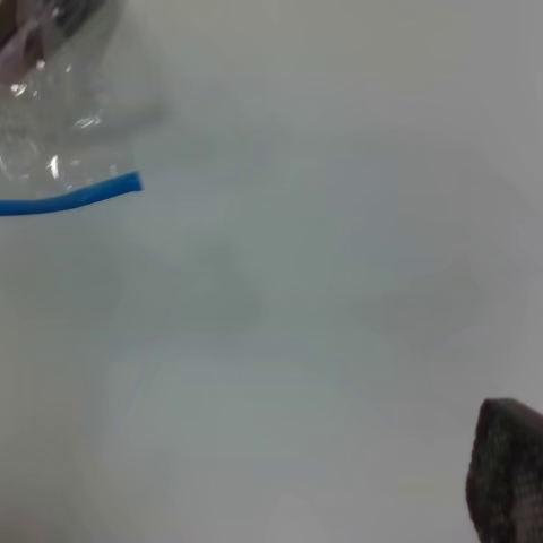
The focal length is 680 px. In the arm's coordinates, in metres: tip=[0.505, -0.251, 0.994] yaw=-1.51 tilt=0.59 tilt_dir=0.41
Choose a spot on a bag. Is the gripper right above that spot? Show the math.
Bag: pixel (3, 132)
Spot straight below the gripper: (294, 407)
Offset right in the image ≈ -0.176 m
Offset up in the image ≈ 0.170 m
Image right, in the arm's axes = (cos(yaw), sin(yaw)) = (cos(-1.51), sin(-1.51)) = (0.061, -0.998)
Image up, in the arm's axes = (-sin(yaw), cos(yaw)) = (0.998, 0.061)
Move = offset right × image right + offset up × image up = -0.176 × (0.061, -0.998) + 0.170 × (0.998, 0.061) = (0.159, 0.186) m
Goal = tip + move = (0.505, -0.251) + (0.159, 0.186) = (0.664, -0.065) m
Distance to move = √(0.159² + 0.186²) = 0.245 m
Lined up (within 0.02 m)? 0.245 ≥ 0.02, so no
